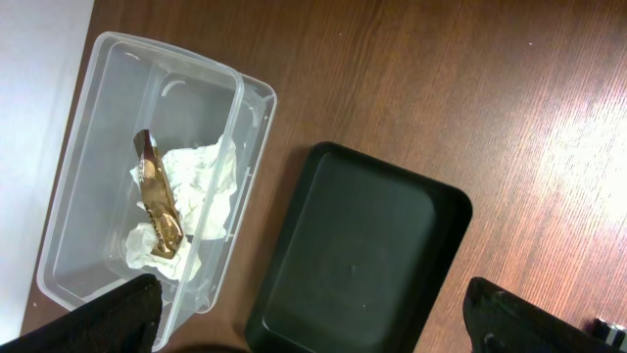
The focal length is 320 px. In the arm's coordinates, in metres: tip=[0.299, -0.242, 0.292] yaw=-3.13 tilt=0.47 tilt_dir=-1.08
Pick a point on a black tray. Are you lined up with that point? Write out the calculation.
Black tray: at (375, 224)
Where the gripper would land: (368, 201)
Error right in the image ≈ 0.008 m
Error up in the image ≈ -0.026 m
Image right, in the arm's axes = (cos(yaw), sin(yaw)) = (cos(-3.13), sin(-3.13)) = (-1.000, -0.012)
Image up, in the arm's axes = (-sin(yaw), cos(yaw)) = (0.012, -1.000)
Move = error right × image right + error up × image up = 0.008 × (-1.000, -0.012) + (-0.026) × (0.012, -1.000) = (-0.008, 0.026) m
Target = tip + move = (0.299, -0.242) + (-0.008, 0.026) = (0.291, -0.216) m
Length of the move = √((-0.008)² + 0.026²) = 0.027 m
Lined up (within 0.02 m)? 0.027 ≥ 0.02, so no
